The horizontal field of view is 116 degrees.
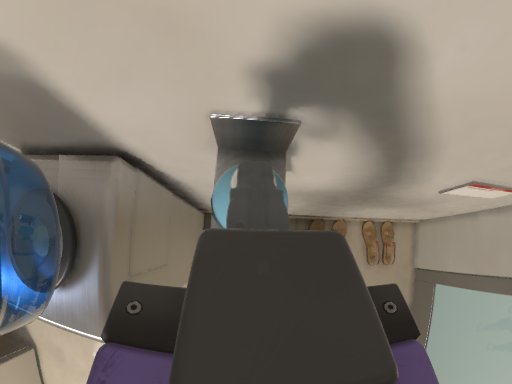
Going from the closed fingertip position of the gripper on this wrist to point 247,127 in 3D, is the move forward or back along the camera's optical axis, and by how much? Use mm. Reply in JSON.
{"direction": "forward", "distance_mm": 112}

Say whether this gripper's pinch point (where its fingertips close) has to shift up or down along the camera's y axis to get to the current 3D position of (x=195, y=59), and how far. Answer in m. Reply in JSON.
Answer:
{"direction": "up", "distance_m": 0.088}

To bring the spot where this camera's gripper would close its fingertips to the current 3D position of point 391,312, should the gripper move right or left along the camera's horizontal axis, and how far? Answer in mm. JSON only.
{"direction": "right", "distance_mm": 37}

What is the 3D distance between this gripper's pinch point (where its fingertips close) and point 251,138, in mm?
154

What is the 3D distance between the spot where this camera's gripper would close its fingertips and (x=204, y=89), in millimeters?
103

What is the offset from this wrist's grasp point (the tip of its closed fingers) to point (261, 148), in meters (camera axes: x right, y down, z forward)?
(0.009, -0.047, 0.178)

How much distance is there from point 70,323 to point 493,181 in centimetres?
91.0

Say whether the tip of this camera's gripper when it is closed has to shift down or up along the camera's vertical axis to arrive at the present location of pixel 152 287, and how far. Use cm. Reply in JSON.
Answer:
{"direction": "down", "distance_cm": 3.9}

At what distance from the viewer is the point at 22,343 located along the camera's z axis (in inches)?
40.16

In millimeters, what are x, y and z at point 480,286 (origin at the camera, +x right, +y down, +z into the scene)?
(1038, 437, 776)

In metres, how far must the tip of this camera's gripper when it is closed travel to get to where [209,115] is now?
0.130

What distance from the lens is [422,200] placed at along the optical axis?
684 mm

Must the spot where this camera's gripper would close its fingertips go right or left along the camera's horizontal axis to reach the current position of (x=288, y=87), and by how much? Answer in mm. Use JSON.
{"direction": "right", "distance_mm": 29}

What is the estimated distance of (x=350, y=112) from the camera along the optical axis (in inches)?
9.25

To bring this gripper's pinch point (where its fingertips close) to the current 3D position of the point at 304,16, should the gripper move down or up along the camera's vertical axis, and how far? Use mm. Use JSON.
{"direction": "up", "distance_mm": 92}

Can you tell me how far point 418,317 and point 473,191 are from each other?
113.3 cm

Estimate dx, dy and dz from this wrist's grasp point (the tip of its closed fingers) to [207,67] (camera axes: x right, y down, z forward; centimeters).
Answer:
(-3.7, -8.6, 1.2)

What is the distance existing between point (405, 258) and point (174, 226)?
1361 millimetres

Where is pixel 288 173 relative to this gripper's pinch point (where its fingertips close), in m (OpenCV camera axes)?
(0.064, -0.023, 0.320)

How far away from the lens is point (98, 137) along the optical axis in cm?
32.7
